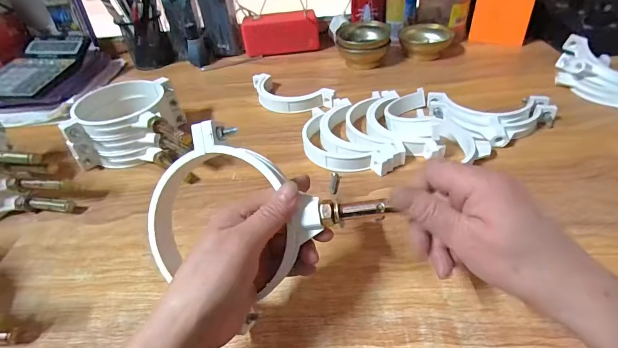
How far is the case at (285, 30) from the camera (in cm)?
71.0
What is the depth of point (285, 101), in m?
0.54
